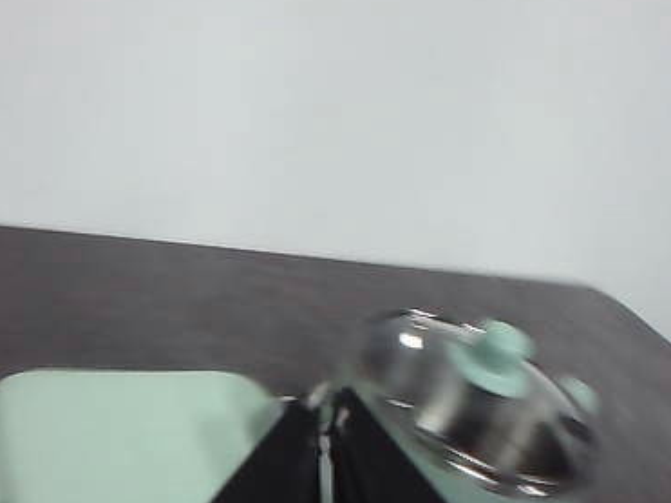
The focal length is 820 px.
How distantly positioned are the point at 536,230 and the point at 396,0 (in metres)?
0.407

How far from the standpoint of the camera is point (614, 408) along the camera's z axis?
0.874m

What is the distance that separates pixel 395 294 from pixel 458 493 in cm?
49.4

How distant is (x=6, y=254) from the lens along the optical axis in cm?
70.2

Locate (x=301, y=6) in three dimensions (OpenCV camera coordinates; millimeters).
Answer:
(-32, -230, 761)

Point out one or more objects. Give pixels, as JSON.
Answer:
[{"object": "lid", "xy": [476, 406]}]

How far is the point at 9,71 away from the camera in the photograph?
0.676m

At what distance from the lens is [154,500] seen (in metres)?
0.405

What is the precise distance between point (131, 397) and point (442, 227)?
0.598 metres

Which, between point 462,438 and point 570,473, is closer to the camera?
point 570,473

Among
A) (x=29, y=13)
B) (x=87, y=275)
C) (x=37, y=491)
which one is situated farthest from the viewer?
(x=87, y=275)

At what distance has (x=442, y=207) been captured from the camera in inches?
38.59

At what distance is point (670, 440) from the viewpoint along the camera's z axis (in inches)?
33.86

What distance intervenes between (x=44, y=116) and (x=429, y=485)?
27.08 inches

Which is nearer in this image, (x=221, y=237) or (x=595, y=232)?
(x=221, y=237)

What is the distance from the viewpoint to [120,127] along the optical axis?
748 millimetres

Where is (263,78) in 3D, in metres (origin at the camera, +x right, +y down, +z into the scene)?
(-0.070, -0.167, 0.784)

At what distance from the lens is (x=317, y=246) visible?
93.0cm
